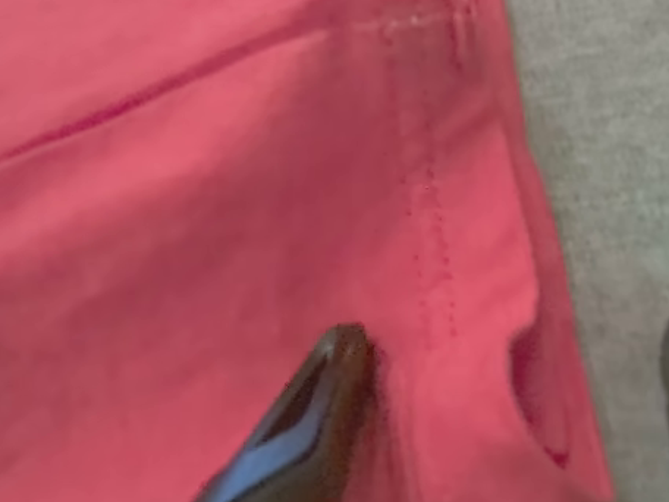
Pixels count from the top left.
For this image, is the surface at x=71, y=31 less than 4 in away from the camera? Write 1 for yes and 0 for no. 0
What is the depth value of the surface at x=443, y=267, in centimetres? 10.2 cm
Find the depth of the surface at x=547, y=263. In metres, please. 0.099 m
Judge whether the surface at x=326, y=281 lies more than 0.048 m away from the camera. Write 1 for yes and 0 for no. 1
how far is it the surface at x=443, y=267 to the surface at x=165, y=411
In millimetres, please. 44 mm
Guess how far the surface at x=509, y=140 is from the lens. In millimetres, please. 110 mm
